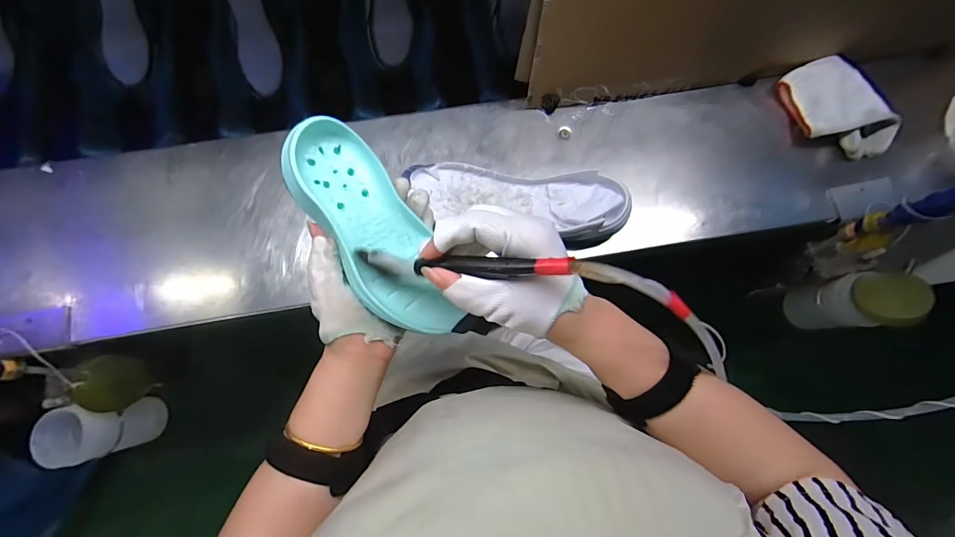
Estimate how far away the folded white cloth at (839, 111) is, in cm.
52.0
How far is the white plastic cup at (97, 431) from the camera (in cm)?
54.4
